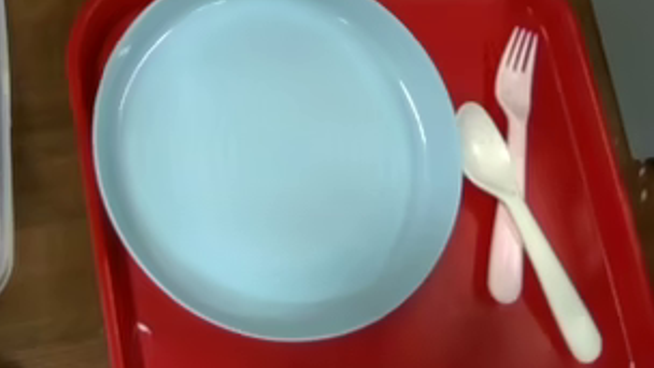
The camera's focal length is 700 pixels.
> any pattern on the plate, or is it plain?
plain, no pattern
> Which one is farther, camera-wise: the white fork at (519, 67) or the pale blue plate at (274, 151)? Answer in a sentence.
The white fork is the farther one.
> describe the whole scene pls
A red tray sits on a brown wood-look surface, holding an empty light blue round plate. To the right of the plate, a cream spoon lies across a pale pink fork. Parts of other pale or grey items show at the left and right edges.
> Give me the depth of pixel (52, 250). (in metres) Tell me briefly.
Maybe 0.305 m.
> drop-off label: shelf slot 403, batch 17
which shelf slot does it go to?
It goes to shelf slot 403.
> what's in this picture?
A light blue plate on a red tray, with a pale pink fork and an off-white spoon crossed beside it.
